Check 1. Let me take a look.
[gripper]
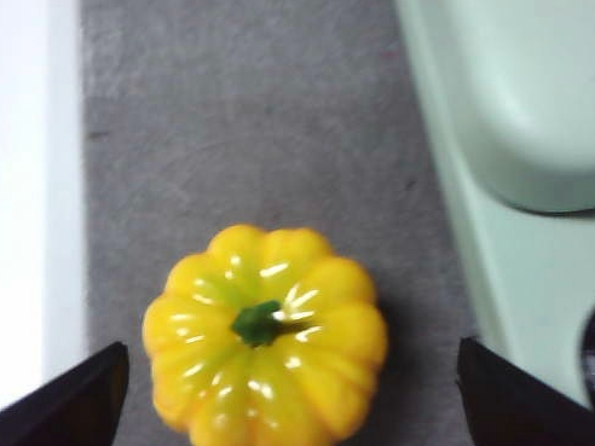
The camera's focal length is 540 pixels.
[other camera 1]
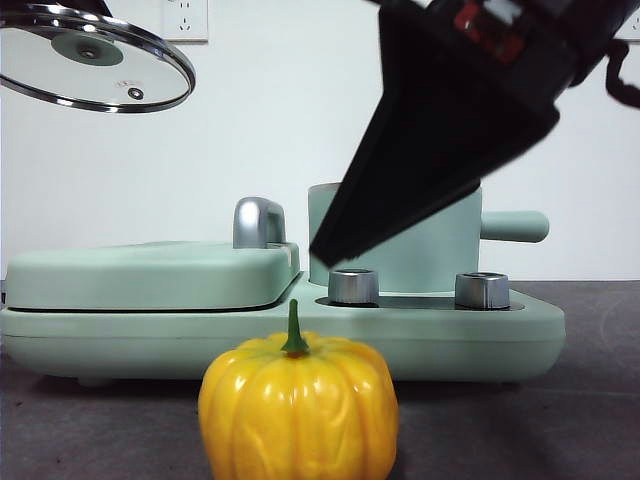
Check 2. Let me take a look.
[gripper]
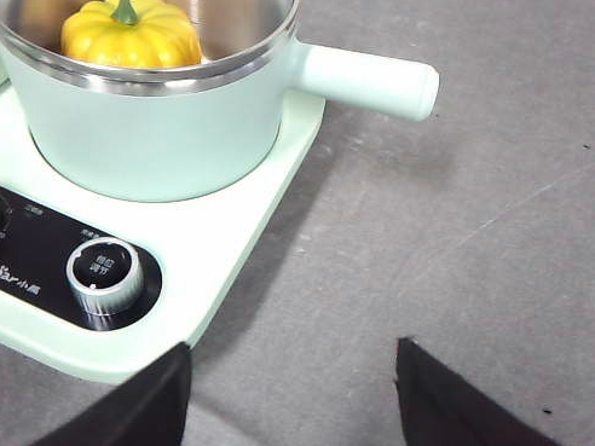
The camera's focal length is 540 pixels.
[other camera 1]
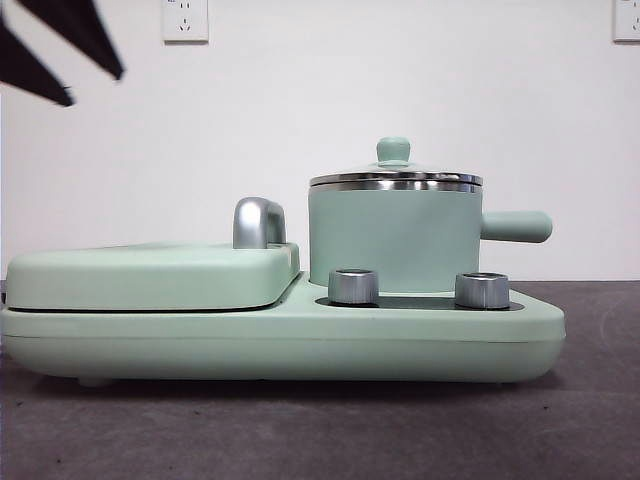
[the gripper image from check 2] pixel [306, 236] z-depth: 377 millimetres
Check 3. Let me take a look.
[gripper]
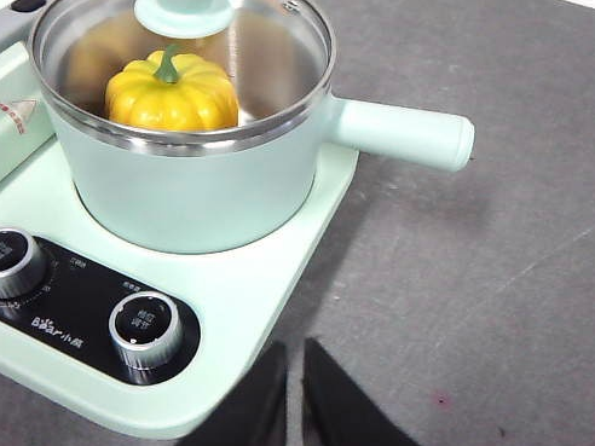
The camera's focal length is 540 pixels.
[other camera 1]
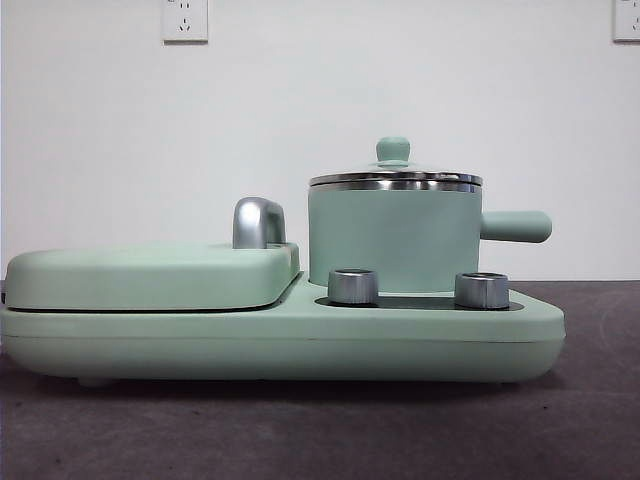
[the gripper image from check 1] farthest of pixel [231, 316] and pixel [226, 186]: Pixel [226, 186]
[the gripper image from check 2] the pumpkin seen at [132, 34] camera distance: 310 millimetres
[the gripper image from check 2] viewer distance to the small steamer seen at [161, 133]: 265 millimetres
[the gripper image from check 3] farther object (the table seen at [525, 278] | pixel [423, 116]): The table seen at [525, 278]
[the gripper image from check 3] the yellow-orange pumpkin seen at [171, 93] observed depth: 321 millimetres
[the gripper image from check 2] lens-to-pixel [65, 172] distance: 303 millimetres
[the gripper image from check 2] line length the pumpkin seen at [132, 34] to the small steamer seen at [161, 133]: 82 millimetres
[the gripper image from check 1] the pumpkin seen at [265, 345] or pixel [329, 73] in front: The pumpkin seen at [265, 345]
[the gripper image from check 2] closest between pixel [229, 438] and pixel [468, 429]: Pixel [468, 429]
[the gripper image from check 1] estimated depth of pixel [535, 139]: 148 millimetres
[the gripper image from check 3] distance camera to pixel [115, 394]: 258 millimetres
